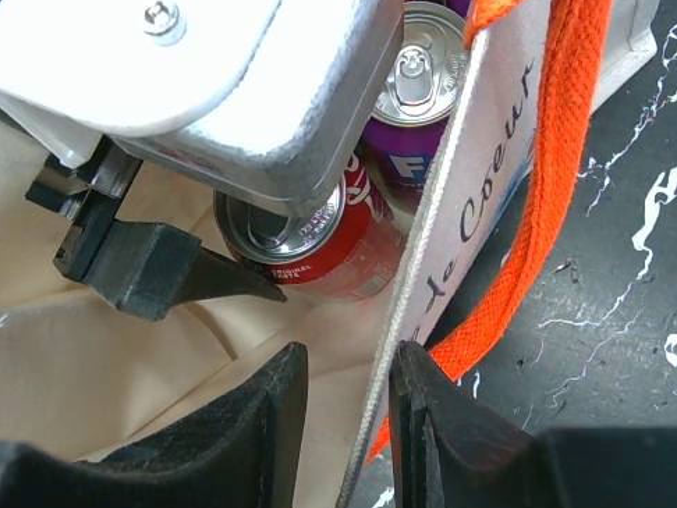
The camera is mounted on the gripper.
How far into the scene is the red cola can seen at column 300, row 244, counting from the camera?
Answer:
~218 mm
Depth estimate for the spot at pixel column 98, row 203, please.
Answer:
~172 mm
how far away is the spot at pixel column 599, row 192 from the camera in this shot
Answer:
~303 mm
